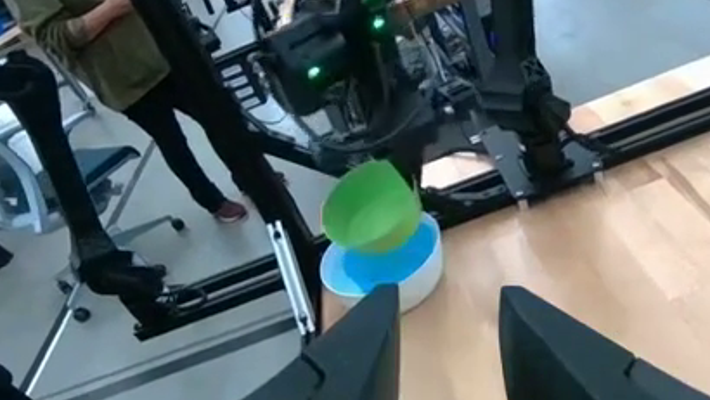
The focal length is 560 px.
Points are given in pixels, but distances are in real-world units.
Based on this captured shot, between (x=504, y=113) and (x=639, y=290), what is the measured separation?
0.271 m

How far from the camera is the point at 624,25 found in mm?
3029

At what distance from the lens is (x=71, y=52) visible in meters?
2.252

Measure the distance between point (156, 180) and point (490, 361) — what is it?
3.228 metres

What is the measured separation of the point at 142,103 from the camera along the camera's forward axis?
95.94 inches

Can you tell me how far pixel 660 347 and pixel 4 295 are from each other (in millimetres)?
3315

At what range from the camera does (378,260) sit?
0.693 meters

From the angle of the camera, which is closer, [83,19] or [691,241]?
[691,241]

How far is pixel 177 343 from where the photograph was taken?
6.978 ft

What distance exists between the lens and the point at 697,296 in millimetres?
525

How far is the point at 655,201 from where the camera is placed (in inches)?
25.68

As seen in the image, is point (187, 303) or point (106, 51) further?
point (106, 51)

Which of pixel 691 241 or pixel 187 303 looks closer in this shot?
pixel 691 241

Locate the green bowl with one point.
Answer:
(369, 205)

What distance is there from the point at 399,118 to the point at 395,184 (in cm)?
7.5

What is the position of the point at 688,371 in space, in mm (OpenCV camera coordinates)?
(298, 153, 470)

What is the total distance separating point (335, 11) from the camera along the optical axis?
48.5cm

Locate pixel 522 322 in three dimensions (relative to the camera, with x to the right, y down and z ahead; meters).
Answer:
(0.027, 0.020, 0.088)

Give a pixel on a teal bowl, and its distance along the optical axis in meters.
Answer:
[369,269], 0.686 meters
